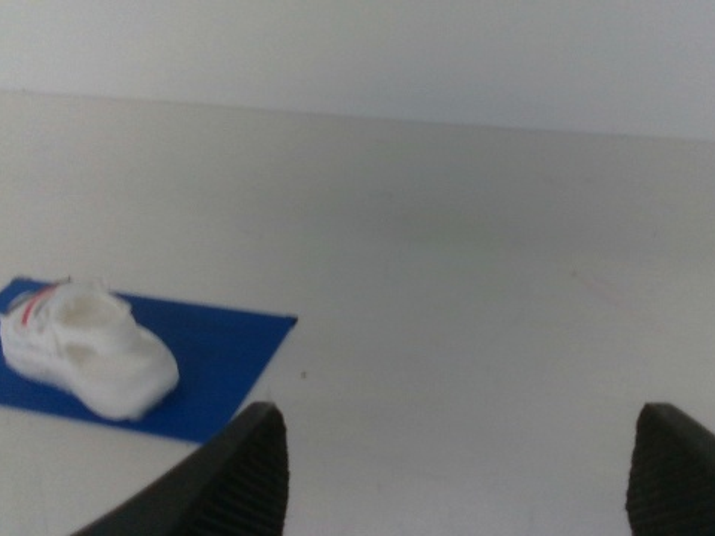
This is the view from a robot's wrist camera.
Test: the shoe width greater than 10 cm? (yes/no)
No

